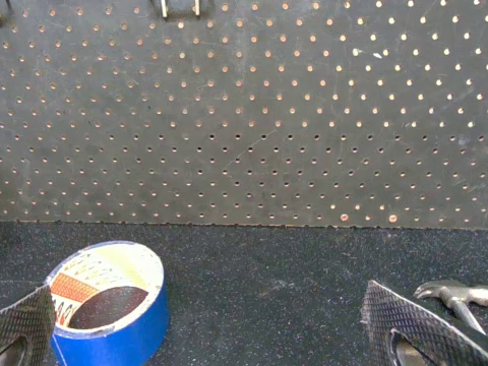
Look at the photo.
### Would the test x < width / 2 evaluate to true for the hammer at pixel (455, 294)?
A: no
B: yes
A

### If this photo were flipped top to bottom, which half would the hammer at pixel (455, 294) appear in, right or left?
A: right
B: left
A

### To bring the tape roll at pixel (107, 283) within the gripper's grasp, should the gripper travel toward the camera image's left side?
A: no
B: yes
B

